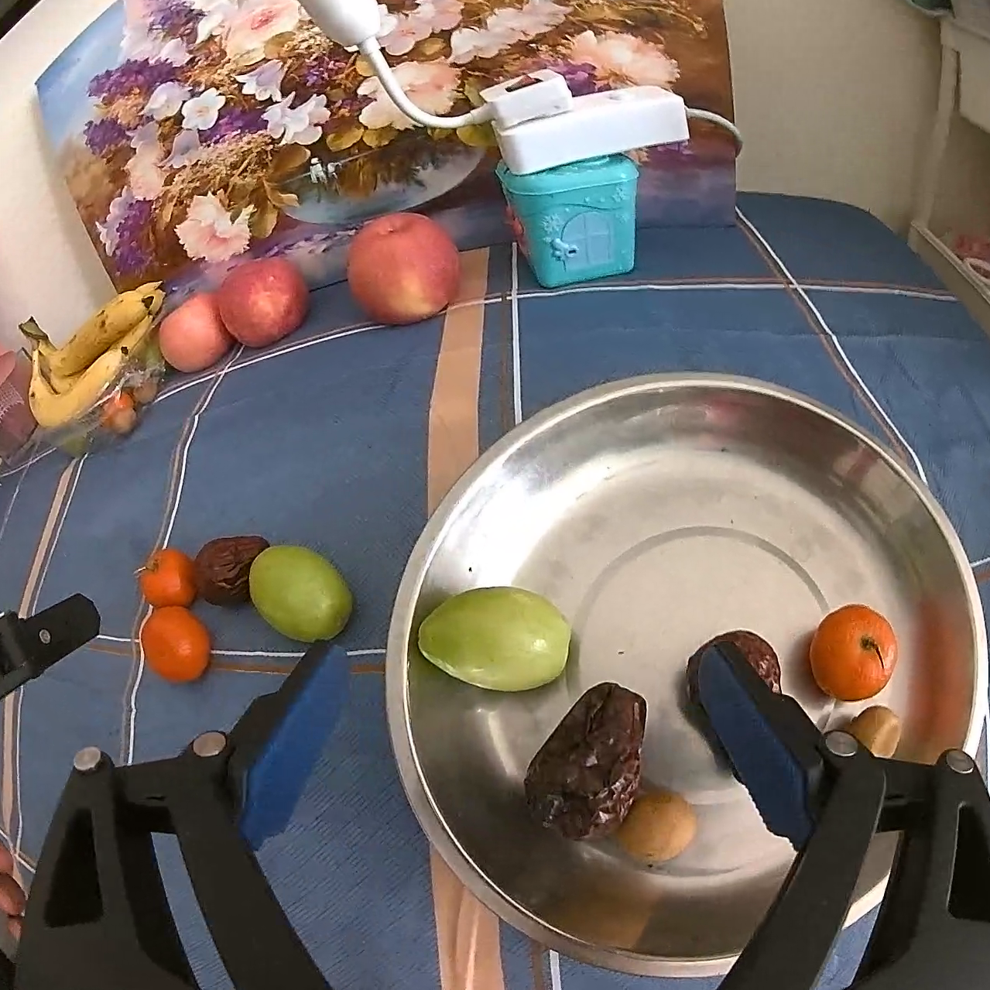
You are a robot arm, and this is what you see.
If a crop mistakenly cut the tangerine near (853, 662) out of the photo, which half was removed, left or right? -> right
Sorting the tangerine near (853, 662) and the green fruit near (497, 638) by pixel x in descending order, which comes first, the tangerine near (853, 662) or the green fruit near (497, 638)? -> the tangerine
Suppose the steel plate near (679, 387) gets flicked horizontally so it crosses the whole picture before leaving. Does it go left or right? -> left
